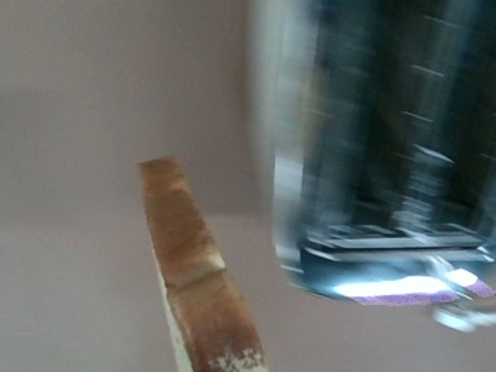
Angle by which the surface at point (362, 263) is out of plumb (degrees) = 77°
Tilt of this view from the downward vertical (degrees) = 32°
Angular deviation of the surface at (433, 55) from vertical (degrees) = 24°
